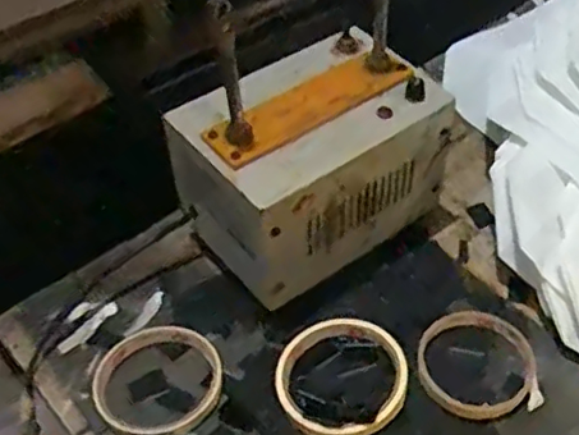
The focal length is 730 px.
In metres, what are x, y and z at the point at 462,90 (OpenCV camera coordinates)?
(0.157, -0.115, 0.660)

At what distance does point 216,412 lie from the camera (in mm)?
490

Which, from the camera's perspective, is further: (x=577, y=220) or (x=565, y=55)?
(x=565, y=55)

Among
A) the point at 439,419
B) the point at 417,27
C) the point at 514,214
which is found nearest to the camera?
the point at 439,419

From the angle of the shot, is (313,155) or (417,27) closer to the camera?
(313,155)

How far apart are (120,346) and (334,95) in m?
0.233

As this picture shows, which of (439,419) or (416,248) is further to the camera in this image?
(416,248)

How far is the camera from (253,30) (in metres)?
0.744

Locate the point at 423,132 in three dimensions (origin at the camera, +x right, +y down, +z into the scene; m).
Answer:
(0.098, -0.061, 0.528)

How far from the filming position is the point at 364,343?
0.514 meters

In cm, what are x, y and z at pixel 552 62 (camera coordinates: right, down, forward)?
(22.1, -13.0, 60.3)

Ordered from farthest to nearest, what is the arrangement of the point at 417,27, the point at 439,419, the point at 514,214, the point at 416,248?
the point at 417,27, the point at 416,248, the point at 514,214, the point at 439,419

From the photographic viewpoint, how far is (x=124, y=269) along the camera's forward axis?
57.2 centimetres

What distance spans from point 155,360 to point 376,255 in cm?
18.4

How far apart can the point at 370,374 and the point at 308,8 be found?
1.412ft

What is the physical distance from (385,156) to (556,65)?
0.640 feet

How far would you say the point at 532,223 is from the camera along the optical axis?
1.719 feet

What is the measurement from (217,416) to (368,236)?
17.8cm

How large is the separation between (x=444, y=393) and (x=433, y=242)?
0.141 metres

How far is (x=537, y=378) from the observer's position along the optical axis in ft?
1.619

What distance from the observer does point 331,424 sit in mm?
473

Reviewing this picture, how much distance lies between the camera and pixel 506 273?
1.844ft

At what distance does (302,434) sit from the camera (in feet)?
1.548
